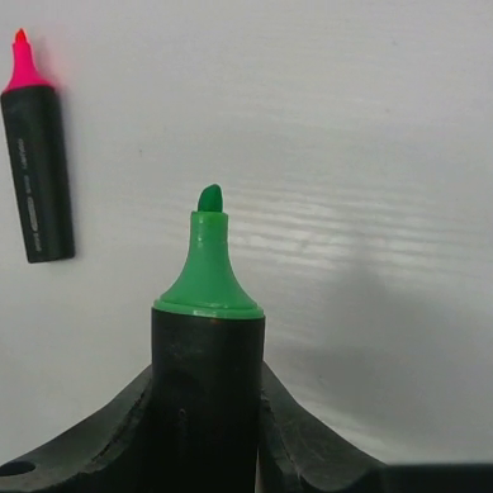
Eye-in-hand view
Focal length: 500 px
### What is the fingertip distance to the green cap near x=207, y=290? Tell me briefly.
The gap between the jaw tips and the green cap near x=207, y=290 is about 4.6 centimetres.

